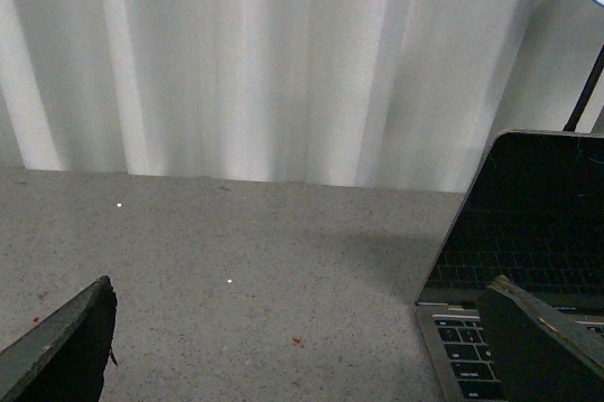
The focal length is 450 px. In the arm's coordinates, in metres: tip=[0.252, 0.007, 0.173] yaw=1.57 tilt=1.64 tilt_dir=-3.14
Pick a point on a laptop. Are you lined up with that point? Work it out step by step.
Laptop: at (527, 259)
Where the gripper would land if lowered straight down: below the image
Gap right in the image ≈ 0.222 m
Gap up in the image ≈ 0.232 m
Image right, in the arm's axes = (cos(yaw), sin(yaw)) = (cos(1.57), sin(1.57)) = (0.001, 1.000)
Image up, in the arm's axes = (-sin(yaw), cos(yaw)) = (-1.000, 0.001)
Move = gap right · image right + gap up · image up = 0.222 · (0.001, 1.000) + 0.232 · (-1.000, 0.001) = (-0.232, 0.222) m
New position = tip + move = (0.252, 0.007) + (-0.232, 0.222) = (0.020, 0.229) m
Distance to move = √((-0.232)² + 0.222²) = 0.321 m
Lined up (within 0.02 m)? 0.321 ≥ 0.02, so no
